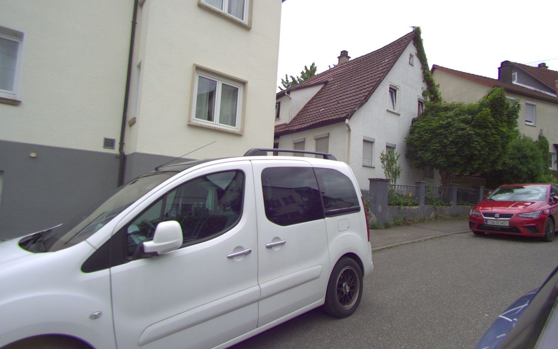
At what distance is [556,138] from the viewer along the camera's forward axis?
1735 centimetres

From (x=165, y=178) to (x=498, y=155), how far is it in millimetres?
13681

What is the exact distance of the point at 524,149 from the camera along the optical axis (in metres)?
13.9

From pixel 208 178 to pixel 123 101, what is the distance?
5.63m

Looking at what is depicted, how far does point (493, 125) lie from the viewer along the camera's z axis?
1140cm

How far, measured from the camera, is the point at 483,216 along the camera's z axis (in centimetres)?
794

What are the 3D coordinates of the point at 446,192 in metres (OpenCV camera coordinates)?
(7.39, 0.77, 13.00)

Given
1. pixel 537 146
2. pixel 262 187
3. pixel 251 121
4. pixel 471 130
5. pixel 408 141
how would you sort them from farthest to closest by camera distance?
pixel 537 146, pixel 408 141, pixel 471 130, pixel 251 121, pixel 262 187

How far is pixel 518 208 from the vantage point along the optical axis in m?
7.40

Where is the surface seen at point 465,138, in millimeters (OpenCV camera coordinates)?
(7137, -1328, 11222)

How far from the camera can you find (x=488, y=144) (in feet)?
37.1

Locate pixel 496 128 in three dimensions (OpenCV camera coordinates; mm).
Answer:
(8313, -1682, 11231)

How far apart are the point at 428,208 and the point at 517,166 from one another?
6.41 metres

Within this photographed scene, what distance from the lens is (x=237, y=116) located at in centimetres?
756

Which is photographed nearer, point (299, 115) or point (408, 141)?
point (408, 141)

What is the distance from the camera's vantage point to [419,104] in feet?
47.1

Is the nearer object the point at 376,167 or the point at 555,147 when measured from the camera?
the point at 376,167

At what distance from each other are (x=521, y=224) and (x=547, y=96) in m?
14.8

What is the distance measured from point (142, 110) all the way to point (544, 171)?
17.7 meters

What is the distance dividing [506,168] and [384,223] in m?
8.83

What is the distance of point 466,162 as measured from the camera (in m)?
11.7

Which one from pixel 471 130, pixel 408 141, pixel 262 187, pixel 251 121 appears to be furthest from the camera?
pixel 408 141

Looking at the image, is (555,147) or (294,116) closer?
(294,116)
